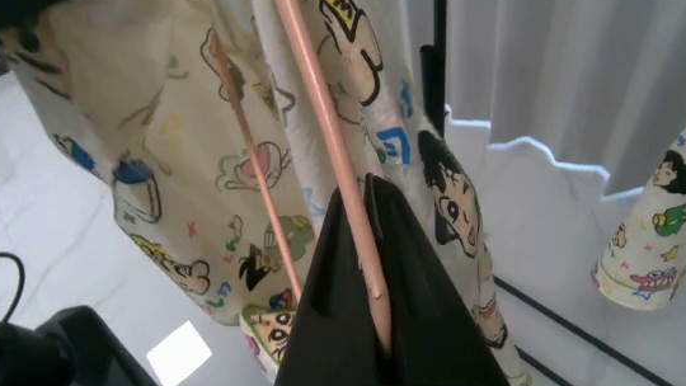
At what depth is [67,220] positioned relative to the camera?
1714mm

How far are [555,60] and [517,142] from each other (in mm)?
364

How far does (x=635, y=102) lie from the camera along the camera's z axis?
1173 mm

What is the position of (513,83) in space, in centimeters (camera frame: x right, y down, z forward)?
(57.8, -37.4, 141.5)

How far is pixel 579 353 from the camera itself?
1057 mm

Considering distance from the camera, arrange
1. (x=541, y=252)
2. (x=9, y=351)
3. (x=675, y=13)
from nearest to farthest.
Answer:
(x=9, y=351), (x=675, y=13), (x=541, y=252)

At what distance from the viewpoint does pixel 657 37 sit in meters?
1.037

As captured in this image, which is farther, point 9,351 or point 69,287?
point 69,287

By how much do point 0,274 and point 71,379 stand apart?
5.261ft

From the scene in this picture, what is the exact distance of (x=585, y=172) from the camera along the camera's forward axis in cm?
142.4

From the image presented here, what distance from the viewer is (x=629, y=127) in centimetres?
123.0

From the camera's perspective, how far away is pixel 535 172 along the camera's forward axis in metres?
1.475

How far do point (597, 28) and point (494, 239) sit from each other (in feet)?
2.148

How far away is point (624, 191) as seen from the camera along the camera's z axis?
1.338 meters

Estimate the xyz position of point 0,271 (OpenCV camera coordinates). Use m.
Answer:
(-1.396, 0.318, 1.589)

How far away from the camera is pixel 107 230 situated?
1640mm

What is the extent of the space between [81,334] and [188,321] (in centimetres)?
92.3

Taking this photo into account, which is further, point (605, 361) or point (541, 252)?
point (541, 252)

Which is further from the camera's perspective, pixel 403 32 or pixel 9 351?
pixel 403 32

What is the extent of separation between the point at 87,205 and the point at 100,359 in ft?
5.212

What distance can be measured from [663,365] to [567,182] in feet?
2.022

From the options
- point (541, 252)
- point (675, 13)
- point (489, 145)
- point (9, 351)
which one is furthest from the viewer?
point (489, 145)

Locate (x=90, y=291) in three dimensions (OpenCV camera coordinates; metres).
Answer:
(-0.923, 0.359, 1.446)
